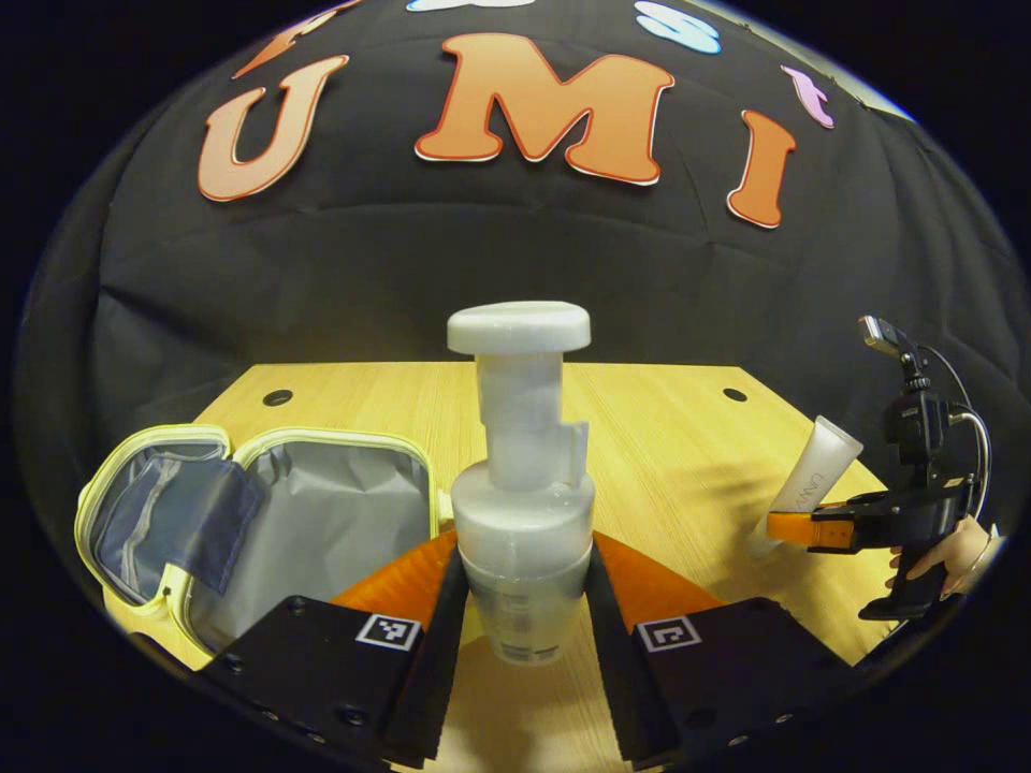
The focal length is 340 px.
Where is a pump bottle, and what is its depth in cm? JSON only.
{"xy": [522, 505], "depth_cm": 9.5}
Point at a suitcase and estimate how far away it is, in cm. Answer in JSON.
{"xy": [271, 516], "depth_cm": 28.5}
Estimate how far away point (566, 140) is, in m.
0.382
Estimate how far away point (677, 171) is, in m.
0.435
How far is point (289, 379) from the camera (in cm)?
57.1
